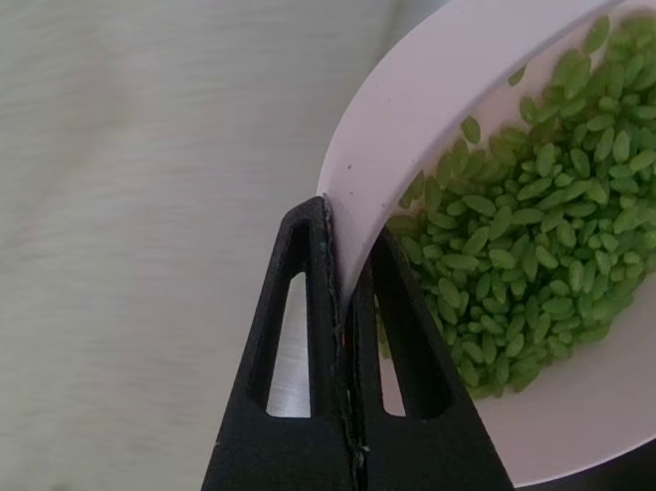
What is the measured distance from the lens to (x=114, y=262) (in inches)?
13.14

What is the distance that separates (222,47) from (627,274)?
9.16 inches

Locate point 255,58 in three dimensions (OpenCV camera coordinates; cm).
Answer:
(-3.9, -10.0, 34.3)

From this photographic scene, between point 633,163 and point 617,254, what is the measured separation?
0.025 m

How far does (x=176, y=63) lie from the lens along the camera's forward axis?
32.7 cm

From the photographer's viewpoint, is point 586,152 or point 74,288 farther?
point 74,288

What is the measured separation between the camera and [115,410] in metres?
0.352

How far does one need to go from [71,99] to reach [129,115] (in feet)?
0.097

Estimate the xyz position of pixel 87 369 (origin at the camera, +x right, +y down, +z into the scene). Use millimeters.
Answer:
(-131, 67, 340)

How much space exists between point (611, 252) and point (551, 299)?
2.0cm

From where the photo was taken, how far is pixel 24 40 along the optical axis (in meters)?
0.296

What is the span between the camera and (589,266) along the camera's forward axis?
178mm

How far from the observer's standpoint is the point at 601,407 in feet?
0.595

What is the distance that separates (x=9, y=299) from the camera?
31.5 cm

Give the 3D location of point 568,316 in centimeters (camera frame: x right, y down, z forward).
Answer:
(6.5, 1.9, 18.3)

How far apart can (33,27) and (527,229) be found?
0.248m

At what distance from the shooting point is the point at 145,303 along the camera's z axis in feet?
1.134

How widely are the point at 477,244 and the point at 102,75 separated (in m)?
0.224

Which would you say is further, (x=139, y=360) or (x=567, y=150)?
(x=139, y=360)

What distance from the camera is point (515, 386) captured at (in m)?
0.187

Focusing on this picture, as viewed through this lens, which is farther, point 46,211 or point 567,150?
point 46,211
